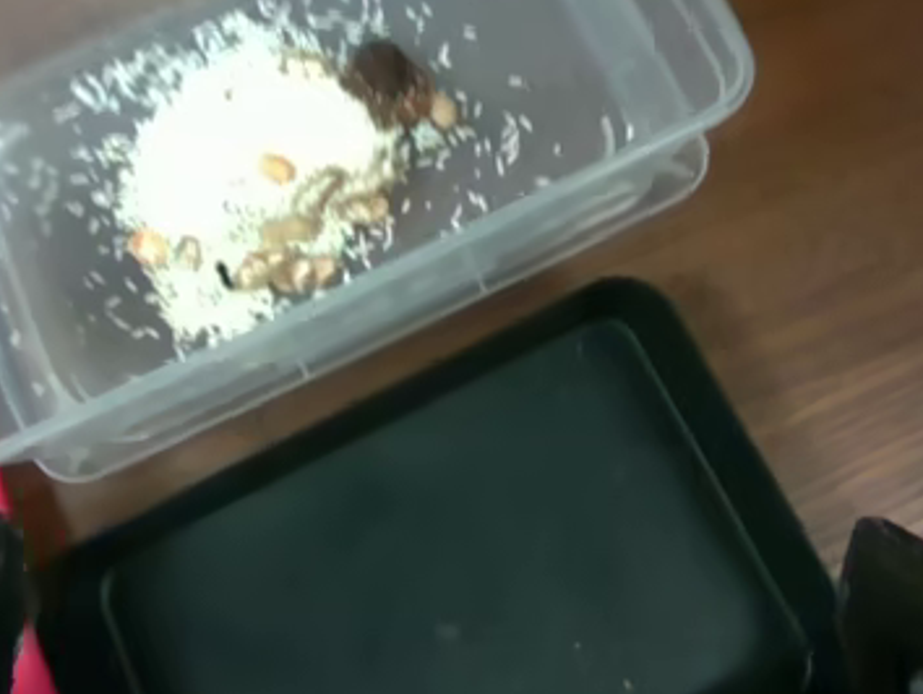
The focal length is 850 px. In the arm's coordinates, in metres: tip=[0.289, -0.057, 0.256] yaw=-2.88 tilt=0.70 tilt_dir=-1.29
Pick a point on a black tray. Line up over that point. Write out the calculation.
Black tray: at (512, 546)
Spot straight below the gripper: (446, 501)
Gap right in the picture ≈ 0.027 m
Gap up in the picture ≈ -0.018 m
Picture right, in the arm's axes = (cos(yaw), sin(yaw)) = (cos(-2.88), sin(-2.88)) = (-0.966, -0.259)
Picture up, in the arm's axes = (-sin(yaw), cos(yaw)) = (0.259, -0.966)
Move = gap right · picture right + gap up · picture up = 0.027 · (-0.966, -0.259) + (-0.018) · (0.259, -0.966) = (-0.031, 0.010) m
Target = tip + move = (0.289, -0.057) + (-0.031, 0.010) = (0.258, -0.047) m
Distance to move = √((-0.031)² + 0.010²) = 0.033 m
Lined up already (within 0.02 m)? 0.033 ≥ 0.02, so no
